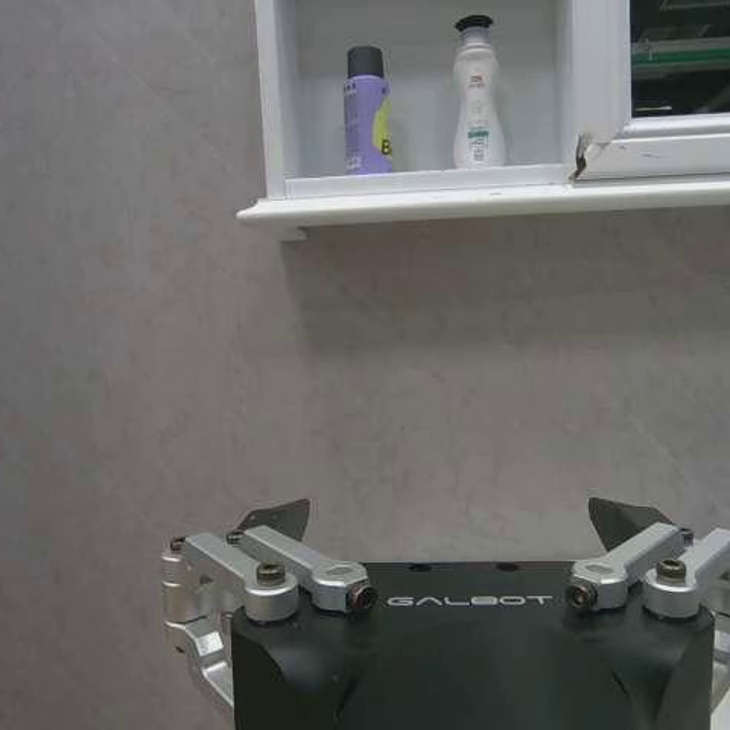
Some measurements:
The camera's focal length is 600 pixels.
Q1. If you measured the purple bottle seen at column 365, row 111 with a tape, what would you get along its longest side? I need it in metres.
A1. 0.120 metres

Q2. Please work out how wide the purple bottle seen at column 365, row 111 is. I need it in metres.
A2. 0.035 metres

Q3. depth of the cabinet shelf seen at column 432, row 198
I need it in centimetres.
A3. 51.6 centimetres

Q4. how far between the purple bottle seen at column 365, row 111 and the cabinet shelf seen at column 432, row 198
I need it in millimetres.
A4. 117 millimetres

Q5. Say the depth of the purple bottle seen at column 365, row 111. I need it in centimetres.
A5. 55.4 centimetres

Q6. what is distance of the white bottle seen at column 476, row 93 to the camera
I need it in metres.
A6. 0.558 metres

